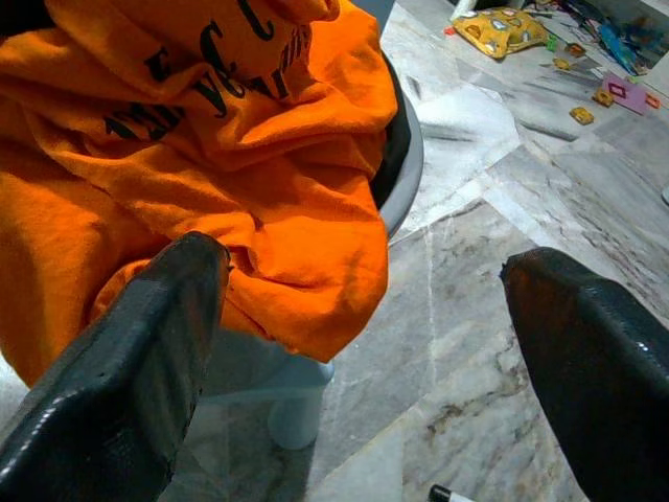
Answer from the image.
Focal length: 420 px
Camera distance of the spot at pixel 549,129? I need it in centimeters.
140.1 cm.
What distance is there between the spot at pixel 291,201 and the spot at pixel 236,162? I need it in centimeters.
3.5 cm.
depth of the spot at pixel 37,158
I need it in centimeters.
16.0 cm.
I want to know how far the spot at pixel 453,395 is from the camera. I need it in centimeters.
80.3 cm.
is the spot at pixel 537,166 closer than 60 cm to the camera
No.
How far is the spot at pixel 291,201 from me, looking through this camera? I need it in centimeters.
21.3 cm.
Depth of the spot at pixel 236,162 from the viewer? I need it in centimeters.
19.1 cm.
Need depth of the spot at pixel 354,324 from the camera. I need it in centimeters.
19.2 cm.
